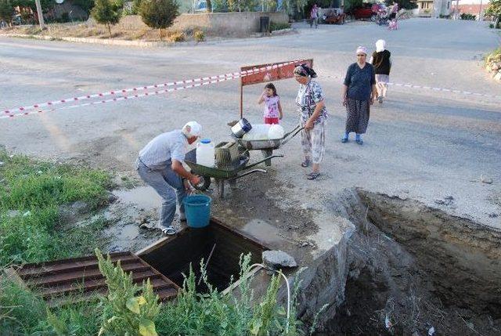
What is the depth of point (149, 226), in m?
5.223
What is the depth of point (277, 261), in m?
4.184
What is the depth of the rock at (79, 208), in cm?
567.6
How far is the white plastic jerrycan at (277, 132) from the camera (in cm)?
626.4
